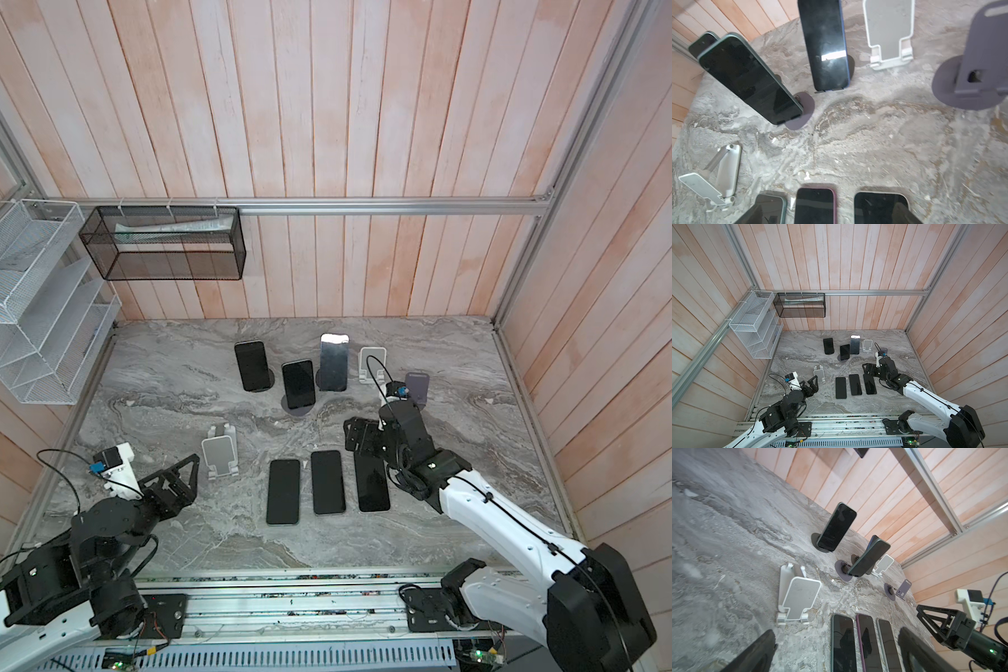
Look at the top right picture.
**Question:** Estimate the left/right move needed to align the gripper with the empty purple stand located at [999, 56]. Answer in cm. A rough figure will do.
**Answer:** right by 17 cm

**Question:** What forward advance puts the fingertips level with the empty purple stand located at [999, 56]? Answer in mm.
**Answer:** 96 mm

